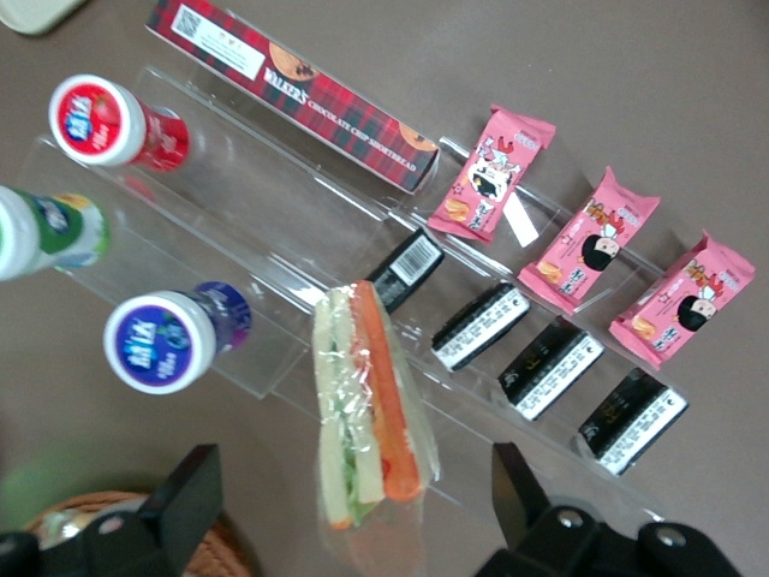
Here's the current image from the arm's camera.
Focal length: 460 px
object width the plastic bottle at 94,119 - 5 centimeters
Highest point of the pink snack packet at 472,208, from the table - 7 centimeters
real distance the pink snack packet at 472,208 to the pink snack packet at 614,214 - 12 centimeters
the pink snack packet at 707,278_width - 5 centimeters
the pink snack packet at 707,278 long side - 12 centimeters
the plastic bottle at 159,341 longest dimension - 9 centimeters
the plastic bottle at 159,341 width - 5 centimeters
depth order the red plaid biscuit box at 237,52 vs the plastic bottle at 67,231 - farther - the red plaid biscuit box
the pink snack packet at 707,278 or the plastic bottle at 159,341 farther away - the pink snack packet
